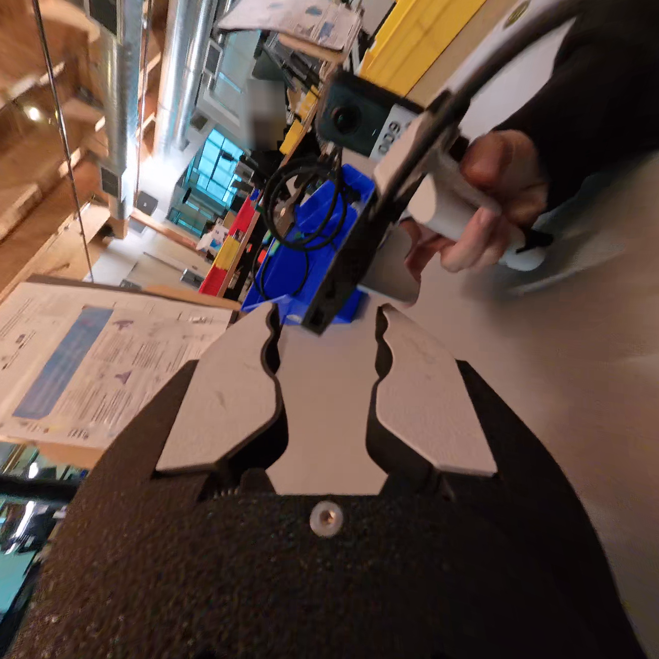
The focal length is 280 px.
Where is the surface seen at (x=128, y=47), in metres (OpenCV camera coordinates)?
(-2.231, -3.125, 3.064)

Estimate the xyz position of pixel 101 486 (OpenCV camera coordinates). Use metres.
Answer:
(-0.047, 0.033, 0.057)

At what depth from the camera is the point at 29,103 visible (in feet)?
10.85

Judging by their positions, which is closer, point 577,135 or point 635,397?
point 635,397

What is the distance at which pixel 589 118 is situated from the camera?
170 mm

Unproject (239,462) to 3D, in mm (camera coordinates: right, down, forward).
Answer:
(-21, 31, 64)

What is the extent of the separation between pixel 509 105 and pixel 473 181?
0.913ft

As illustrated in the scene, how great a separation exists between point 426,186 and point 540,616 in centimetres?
18.6

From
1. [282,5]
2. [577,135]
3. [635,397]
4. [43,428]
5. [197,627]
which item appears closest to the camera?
[197,627]

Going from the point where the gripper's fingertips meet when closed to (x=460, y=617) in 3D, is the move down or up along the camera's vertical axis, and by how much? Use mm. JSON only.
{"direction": "down", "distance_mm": 51}

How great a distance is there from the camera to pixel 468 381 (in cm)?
8.3

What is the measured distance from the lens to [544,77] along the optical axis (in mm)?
288

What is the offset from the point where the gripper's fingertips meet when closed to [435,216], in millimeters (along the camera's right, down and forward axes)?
(66, -60, 30)

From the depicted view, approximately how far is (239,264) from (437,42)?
187.5 cm

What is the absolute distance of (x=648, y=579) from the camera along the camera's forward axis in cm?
11.4

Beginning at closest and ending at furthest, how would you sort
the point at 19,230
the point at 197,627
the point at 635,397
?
the point at 197,627
the point at 635,397
the point at 19,230

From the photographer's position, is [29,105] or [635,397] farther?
[29,105]

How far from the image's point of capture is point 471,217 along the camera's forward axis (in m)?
0.17

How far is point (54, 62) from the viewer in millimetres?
2964

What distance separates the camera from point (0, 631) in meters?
1.83

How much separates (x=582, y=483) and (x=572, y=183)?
185mm

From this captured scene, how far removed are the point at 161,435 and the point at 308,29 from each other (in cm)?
134.3

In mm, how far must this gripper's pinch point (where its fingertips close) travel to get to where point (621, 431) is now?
158

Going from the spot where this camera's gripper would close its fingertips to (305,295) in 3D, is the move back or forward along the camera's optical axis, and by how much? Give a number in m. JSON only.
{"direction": "forward", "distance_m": 0.456}

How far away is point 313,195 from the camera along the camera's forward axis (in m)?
0.47

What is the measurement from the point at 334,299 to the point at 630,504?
16.3 cm

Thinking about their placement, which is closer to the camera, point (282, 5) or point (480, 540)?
point (480, 540)
